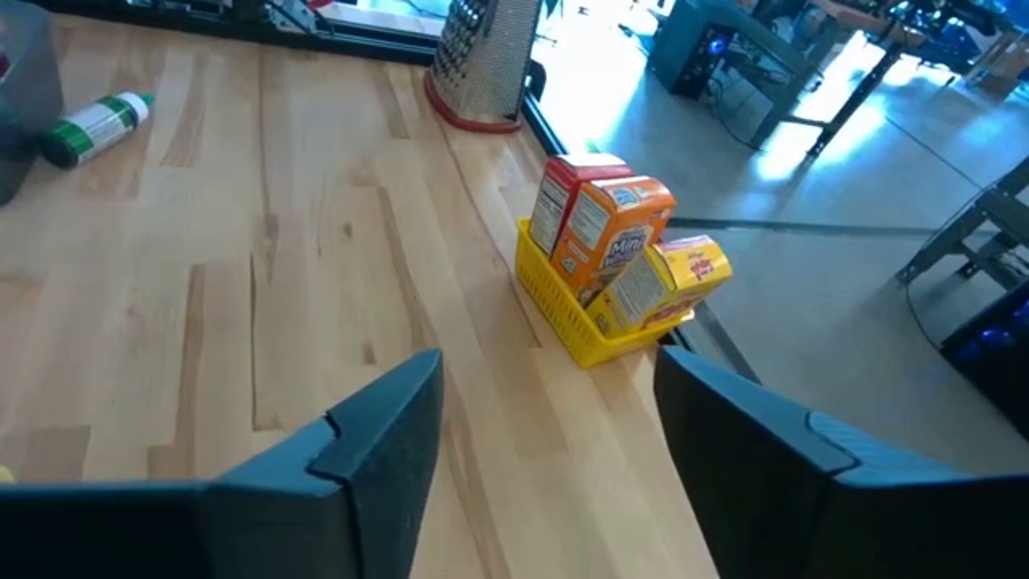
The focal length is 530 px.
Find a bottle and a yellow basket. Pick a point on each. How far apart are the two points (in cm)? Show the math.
Bottle: at (87, 131), depth ≈ 44.2 cm
Yellow basket: at (590, 348), depth ≈ 43.8 cm
Difference in the image plane ≈ 46.5 cm
Depth difference = 44.2 - 43.8 = 0.4 cm
Distance = sqrt(difference in the image plane^2 + depth difference^2) = sqrt(46.5^2 + 0.4^2) = 46.5 cm
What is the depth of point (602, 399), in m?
0.444
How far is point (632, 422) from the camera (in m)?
0.437
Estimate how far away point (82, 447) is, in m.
0.304
